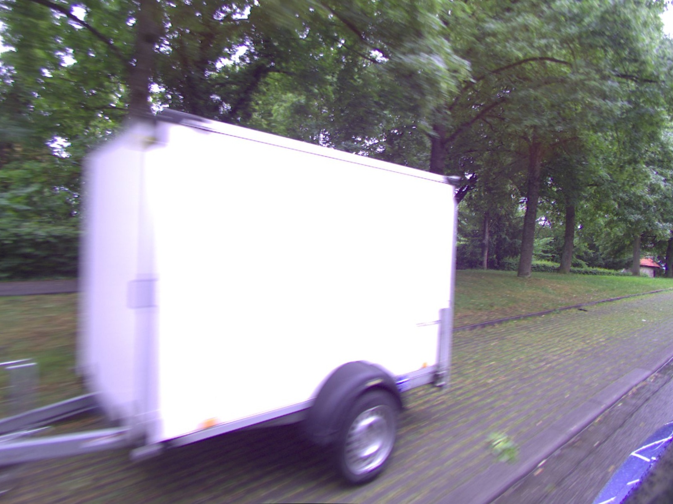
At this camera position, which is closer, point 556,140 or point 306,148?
point 306,148

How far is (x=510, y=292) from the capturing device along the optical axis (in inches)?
448

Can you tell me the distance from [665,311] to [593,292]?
3.14m

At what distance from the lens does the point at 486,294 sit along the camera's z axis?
34.4ft

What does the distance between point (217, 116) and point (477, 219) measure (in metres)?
32.8

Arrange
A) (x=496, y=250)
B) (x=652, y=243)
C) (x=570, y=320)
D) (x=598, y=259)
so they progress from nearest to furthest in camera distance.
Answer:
(x=570, y=320) → (x=496, y=250) → (x=652, y=243) → (x=598, y=259)

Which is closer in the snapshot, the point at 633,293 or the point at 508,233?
the point at 633,293

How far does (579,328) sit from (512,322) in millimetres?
1122

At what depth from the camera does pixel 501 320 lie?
27.5 ft

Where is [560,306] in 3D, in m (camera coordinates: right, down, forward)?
(5.35, 1.25, 10.45)

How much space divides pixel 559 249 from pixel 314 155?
1859 inches

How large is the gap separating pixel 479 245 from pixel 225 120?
3678 cm

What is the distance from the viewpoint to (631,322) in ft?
29.9

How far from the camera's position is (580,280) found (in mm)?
16892

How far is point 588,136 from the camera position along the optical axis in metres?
10.3

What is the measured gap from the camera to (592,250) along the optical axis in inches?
1796

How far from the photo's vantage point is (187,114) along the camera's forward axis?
1940 millimetres

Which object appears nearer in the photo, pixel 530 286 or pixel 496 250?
pixel 530 286

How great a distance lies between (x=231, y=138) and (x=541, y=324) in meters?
7.94

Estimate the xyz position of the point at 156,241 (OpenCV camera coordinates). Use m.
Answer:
(-0.85, -0.05, 1.90)

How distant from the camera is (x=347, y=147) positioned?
2.62 m

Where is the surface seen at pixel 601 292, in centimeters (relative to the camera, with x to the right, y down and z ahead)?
(858, 129, 1425)

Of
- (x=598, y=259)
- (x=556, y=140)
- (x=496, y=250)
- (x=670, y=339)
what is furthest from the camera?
(x=598, y=259)
